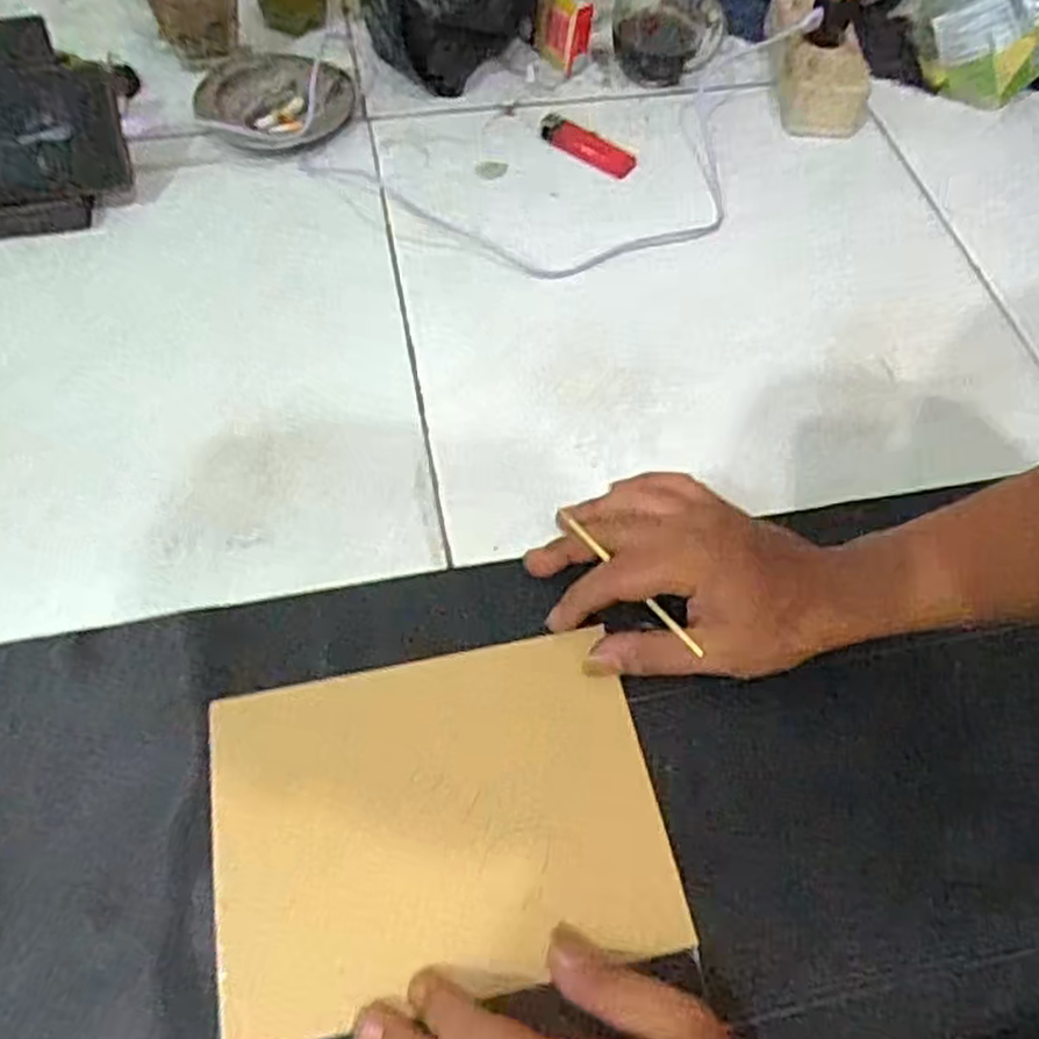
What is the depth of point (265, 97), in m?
0.610
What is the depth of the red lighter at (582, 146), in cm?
62.7
